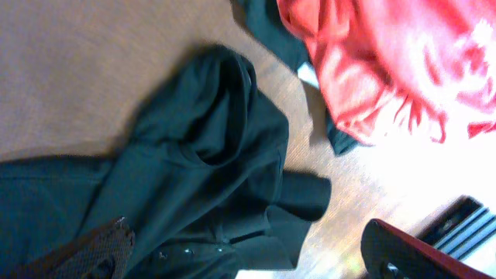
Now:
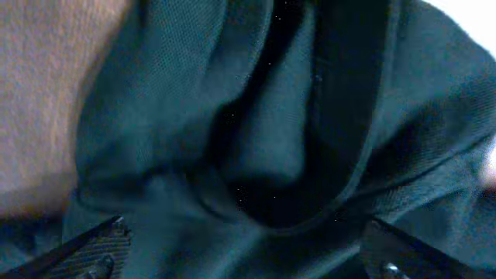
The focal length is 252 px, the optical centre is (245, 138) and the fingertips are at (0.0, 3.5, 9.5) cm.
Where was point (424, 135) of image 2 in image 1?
[263, 140]
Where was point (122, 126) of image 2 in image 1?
[156, 119]
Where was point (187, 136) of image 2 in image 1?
[180, 127]
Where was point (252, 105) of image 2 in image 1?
[208, 121]
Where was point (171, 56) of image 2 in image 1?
[182, 98]
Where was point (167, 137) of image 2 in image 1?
[173, 126]
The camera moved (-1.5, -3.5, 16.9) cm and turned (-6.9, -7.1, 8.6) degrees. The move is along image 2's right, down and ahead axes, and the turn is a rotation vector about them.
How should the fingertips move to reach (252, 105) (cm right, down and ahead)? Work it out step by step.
In image 1: (208, 121)
Lens distortion: small, but the point shifts too little to triangulate reliably
Depth ≈ 10.9 cm
Right of the camera = (x - centre x) × depth / focal length = (252 - 245) × 10.9 / 252 = 0.3 cm
Down from the camera = (y - centre y) × depth / focal length = (105 - 138) × 10.9 / 252 = -1.4 cm
Offset = (right, down, depth) - fingertips = (0.3, -1.4, 10.9) - (0.0, 3.5, 9.5) = (0.3, -4.9, 1.4) cm
Is that point where the fingertips would close? no
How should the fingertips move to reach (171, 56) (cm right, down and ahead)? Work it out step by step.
In image 1: (182, 98)
Lens distortion: small, but the point shifts too little to triangulate reliably
Depth ≈ 9.6 cm
Right of the camera = (x - centre x) × depth / focal length = (171 - 245) × 9.6 / 252 = -2.8 cm
Down from the camera = (y - centre y) × depth / focal length = (56 - 138) × 9.6 / 252 = -3.1 cm
Offset = (right, down, depth) - fingertips = (-2.8, -3.1, 9.6) - (0.0, 3.5, 9.5) = (-2.8, -6.6, 0.1) cm
Is that point where the fingertips would close? no
